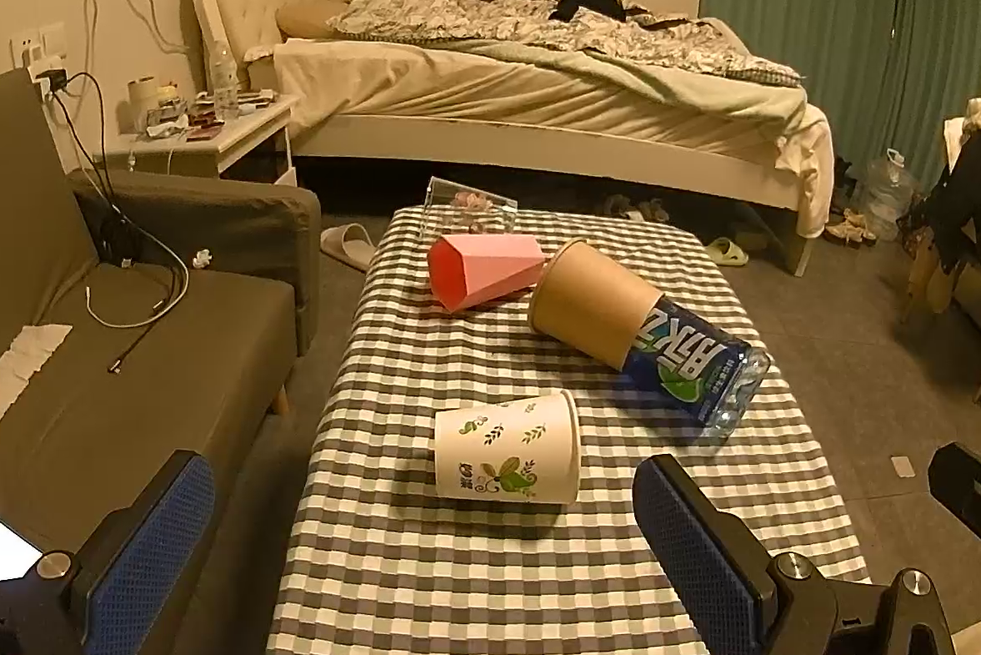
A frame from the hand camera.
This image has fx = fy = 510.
(1) A caption banner slides in from one edge of the photo. From which edge, top or bottom, must it come to cover the white printed paper cup at 517,449 before the brown paper cup at 591,302?
A. bottom
B. top
Solution: A
(2) Sweeping a ruler's edge top-to-bottom across the picture, which object does it meet first, the white printed paper cup at 517,449 or the brown paper cup at 591,302?
A. the brown paper cup
B. the white printed paper cup
Solution: A
